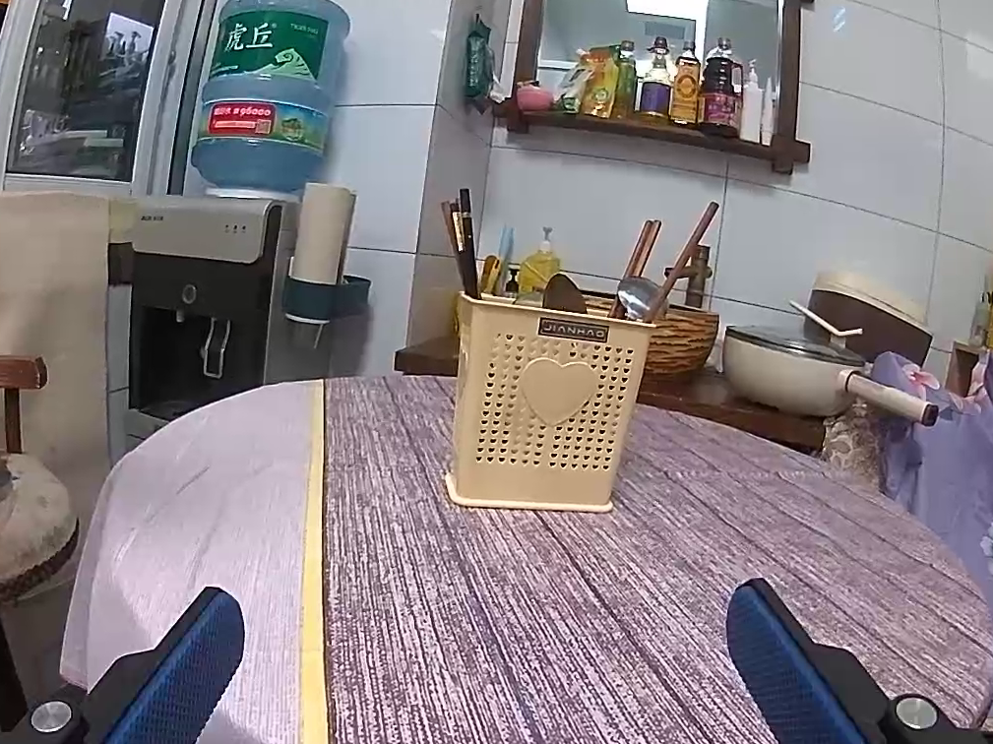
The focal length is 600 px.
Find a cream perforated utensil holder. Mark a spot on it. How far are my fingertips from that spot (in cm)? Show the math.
Where the fingertips would meet: pixel (483, 573), depth ≈ 13.1 cm
Cream perforated utensil holder: pixel (541, 404), depth ≈ 43.8 cm
Ahead = object depth − fingertip depth = 43.8 − 13.1 = 30.7 cm
Right of the fingertips ≈ 4.2 cm
Down from the fingertips ≈ -4.3 cm
Total distance = √(ahead² + right² + down²) = √(30.7² + 4.2² + (-4.3)²) = 31.3 cm
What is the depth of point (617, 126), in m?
1.254
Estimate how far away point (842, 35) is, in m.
1.099
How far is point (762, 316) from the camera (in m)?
1.333
